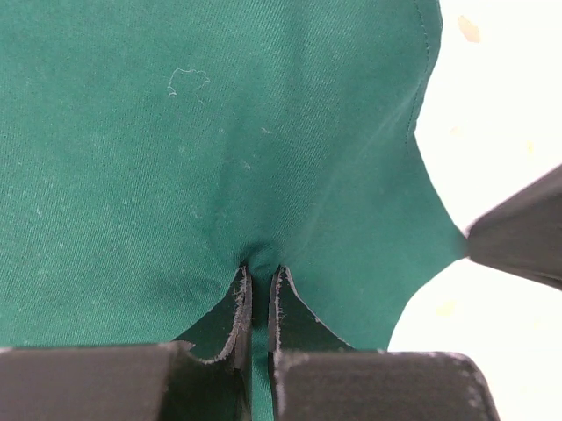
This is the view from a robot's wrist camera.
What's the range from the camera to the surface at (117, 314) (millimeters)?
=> 146 millimeters
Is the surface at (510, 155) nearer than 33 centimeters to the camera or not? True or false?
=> True
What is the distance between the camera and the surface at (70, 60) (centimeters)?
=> 12.4 centimeters
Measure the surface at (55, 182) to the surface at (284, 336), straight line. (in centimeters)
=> 11.0 centimeters
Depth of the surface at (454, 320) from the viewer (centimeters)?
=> 23.3 centimeters
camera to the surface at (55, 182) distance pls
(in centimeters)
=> 12.9 centimeters
